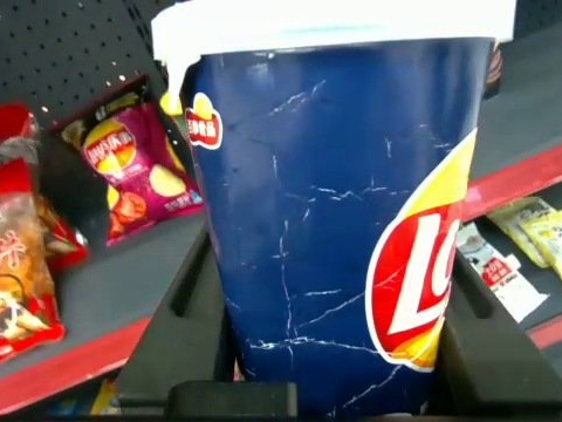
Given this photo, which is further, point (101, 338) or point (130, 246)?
point (130, 246)

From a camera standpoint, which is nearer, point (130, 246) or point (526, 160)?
point (526, 160)

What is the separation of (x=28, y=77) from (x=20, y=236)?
0.775ft

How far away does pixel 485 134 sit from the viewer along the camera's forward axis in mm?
480

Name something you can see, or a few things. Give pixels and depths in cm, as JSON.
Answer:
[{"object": "canister", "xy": [313, 235], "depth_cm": 5.2}]

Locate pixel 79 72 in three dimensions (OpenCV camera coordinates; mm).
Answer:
(-300, -206, 574)

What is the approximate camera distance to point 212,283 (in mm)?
75

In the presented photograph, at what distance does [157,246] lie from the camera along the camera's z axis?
0.54m

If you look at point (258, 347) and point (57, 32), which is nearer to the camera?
point (258, 347)

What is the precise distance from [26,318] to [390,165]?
53.2cm

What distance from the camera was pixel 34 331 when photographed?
0.45m

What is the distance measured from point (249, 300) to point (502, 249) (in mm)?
916

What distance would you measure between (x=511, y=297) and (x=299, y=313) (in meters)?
0.80

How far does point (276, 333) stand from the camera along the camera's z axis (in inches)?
2.39

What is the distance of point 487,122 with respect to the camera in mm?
503

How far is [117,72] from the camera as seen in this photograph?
22.90 inches

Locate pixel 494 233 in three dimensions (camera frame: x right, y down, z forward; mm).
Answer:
(494, 53, 863)

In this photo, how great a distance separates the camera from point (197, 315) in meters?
0.07
